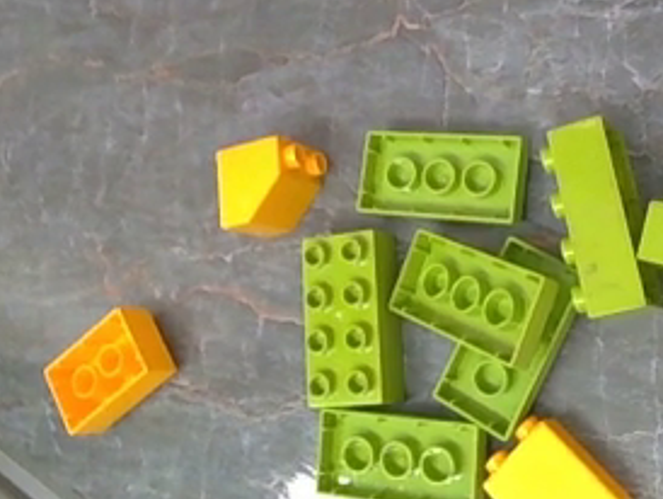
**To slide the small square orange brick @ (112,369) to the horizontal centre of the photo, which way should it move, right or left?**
Right.

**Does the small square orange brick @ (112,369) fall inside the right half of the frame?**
No.

